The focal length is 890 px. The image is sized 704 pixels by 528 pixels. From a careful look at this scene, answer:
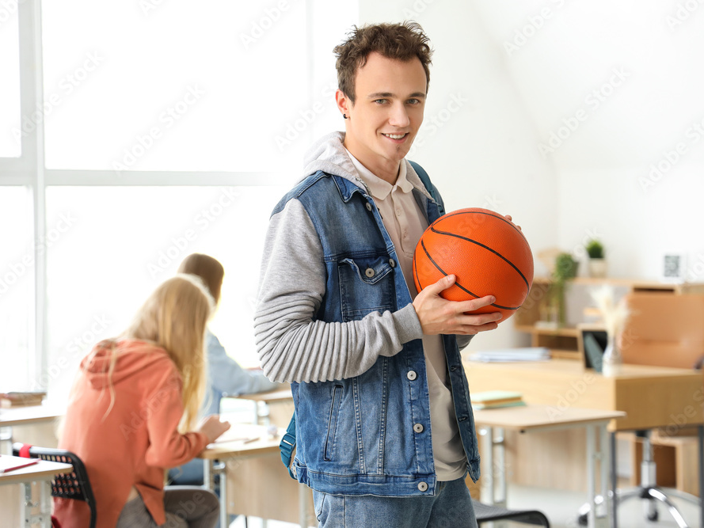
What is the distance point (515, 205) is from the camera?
660 cm

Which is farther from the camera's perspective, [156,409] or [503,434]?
[503,434]

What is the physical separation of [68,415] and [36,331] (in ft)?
7.97

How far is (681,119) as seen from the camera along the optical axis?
5700 millimetres

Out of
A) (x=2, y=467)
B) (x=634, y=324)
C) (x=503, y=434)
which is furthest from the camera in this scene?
(x=634, y=324)

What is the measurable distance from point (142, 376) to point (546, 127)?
14.8ft

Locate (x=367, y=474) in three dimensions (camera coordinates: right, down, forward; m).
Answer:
(0.03, 0.38, 1.60)

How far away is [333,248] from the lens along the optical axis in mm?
1635

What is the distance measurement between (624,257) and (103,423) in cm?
443

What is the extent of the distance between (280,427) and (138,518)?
1.75m

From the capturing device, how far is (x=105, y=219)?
5495mm

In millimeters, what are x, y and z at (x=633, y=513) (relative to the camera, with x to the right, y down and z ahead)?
(1620, 1433, 5075)

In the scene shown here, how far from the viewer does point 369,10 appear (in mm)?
5858

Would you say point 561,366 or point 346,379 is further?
point 561,366

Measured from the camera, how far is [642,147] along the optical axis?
606 cm

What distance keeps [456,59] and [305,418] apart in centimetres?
499

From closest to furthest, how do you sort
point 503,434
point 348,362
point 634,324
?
point 348,362 < point 503,434 < point 634,324

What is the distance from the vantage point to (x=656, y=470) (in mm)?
5586

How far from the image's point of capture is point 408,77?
5.48 ft

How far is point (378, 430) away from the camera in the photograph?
1616mm

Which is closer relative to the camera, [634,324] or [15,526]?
[15,526]

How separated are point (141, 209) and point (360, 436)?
14.0ft

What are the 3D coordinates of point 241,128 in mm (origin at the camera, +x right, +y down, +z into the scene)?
(-751, -917, 6029)
